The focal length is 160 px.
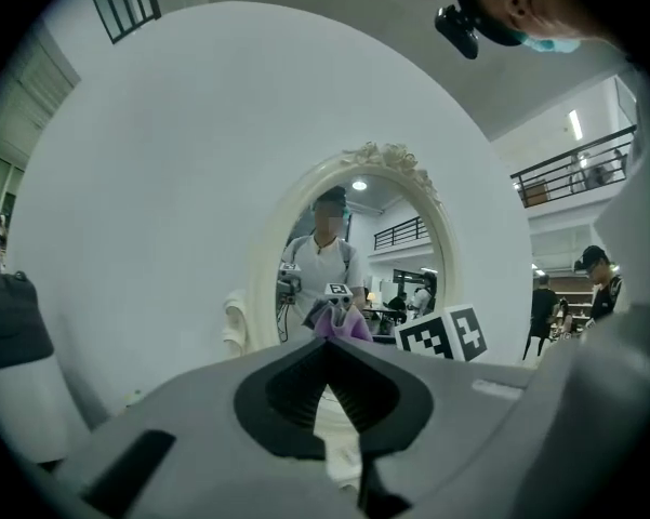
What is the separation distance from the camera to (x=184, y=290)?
238 millimetres

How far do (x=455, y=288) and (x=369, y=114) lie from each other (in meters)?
0.560

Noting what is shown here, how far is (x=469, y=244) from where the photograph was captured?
0.435 m

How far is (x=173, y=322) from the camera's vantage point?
0.226 m

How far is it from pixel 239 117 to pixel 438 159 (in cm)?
60.1

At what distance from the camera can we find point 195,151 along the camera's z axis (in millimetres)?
251

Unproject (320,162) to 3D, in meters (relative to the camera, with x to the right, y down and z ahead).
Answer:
(-0.008, -0.202, 0.311)

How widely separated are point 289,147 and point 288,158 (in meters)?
0.029

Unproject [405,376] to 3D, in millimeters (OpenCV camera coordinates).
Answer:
(35, 51, 58)

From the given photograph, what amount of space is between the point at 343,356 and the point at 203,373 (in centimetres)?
7.4

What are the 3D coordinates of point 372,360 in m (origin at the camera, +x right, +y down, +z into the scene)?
(0.024, 0.051, 0.073)

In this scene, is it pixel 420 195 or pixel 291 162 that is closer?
pixel 291 162

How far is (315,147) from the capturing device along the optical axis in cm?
31.7

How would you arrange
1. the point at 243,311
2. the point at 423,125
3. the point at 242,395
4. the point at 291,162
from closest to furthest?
the point at 242,395
the point at 243,311
the point at 291,162
the point at 423,125

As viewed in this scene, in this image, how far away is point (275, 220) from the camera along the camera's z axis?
0.284m

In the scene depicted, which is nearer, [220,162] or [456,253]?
[220,162]

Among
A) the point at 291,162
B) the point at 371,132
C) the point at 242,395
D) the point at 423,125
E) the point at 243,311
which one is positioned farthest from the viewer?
the point at 423,125

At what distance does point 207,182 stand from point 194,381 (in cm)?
33.8

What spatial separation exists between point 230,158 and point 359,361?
1.262 feet

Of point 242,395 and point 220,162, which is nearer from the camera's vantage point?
point 242,395

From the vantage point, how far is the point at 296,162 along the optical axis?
30.4cm

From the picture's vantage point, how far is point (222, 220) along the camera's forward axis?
264 mm

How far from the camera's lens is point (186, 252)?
0.797 feet
